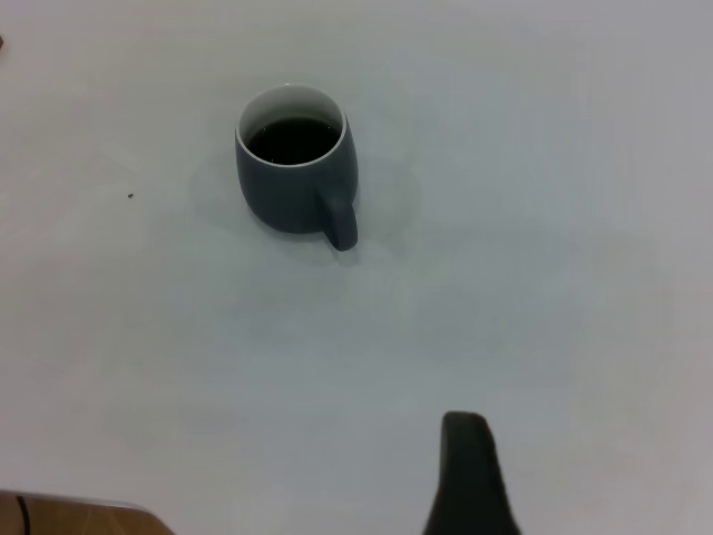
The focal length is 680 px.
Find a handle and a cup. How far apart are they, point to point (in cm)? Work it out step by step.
Handle: pixel (335, 211), depth ≈ 48.8 cm
Cup: pixel (298, 197), depth ≈ 49.9 cm
Difference across the image ≈ 3.0 cm
Depth difference = 49.9 - 48.8 = 1.1 cm
Distance = √(difference across the image² + depth difference²) = √(3.0² + 1.1²) = 3.2 cm
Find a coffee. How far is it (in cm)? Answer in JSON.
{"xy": [291, 142], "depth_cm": 55.0}
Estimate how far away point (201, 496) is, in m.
0.451
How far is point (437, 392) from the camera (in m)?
0.488
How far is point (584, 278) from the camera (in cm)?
53.6
